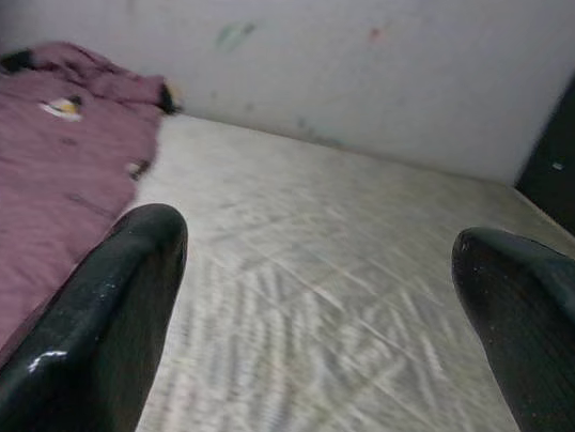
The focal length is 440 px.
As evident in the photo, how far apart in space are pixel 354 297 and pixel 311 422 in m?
0.276

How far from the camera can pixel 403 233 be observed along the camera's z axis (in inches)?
41.07

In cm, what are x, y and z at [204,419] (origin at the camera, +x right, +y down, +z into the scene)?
(-9.6, 23.4, 50.4)

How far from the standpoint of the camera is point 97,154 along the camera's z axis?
93.4cm

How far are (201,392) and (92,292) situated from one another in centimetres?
51.5

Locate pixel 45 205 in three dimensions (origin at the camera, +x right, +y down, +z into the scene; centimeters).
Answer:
(-41.4, -1.8, 74.2)

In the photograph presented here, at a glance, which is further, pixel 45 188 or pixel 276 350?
pixel 45 188

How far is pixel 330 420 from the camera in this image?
1.779 ft

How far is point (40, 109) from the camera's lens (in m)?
1.017

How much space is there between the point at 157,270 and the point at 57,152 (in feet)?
3.127

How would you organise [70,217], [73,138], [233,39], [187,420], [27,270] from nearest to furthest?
[187,420] < [27,270] < [70,217] < [73,138] < [233,39]

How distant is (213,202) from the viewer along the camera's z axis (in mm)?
937

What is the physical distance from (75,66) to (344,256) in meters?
0.939

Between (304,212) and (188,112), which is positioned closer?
(304,212)

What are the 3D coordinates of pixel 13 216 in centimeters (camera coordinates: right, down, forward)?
(-43.9, 0.1, 69.6)

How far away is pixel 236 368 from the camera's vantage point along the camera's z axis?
57.8 cm

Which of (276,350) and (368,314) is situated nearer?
(276,350)

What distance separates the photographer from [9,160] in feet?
2.752

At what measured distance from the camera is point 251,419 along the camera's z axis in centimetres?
51.8

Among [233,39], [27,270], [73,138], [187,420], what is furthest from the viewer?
[233,39]

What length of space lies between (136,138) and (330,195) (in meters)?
0.502

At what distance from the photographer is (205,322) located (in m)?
0.634

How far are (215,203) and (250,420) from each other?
51.1cm
